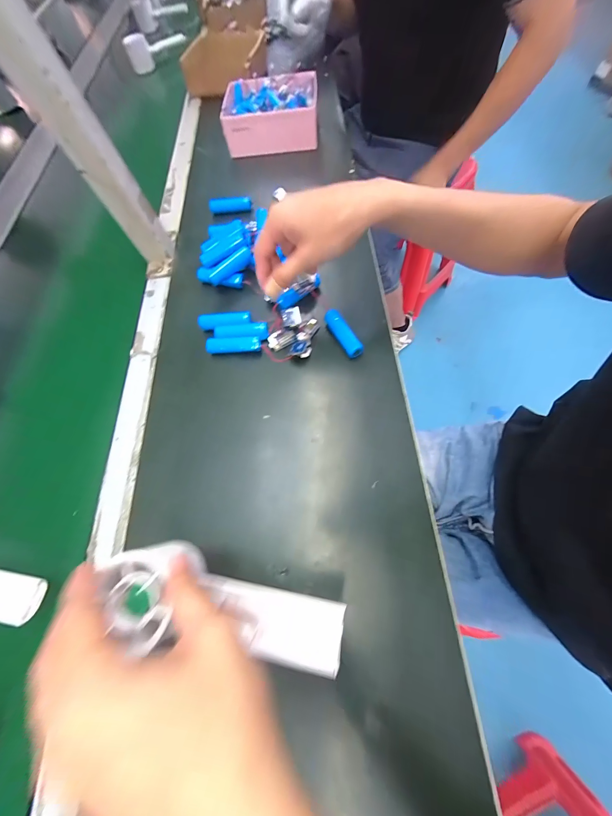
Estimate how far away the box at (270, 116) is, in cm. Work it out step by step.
Endpoints: (220, 114), (316, 114)
Real span ≈ 18.3 cm
Span in the image = 316 - 220 = 96 px
Focal length ≈ 290 px
Distance = focal length * real span / span in the image = 290 * 18.3 / 96 = 55.3 cm
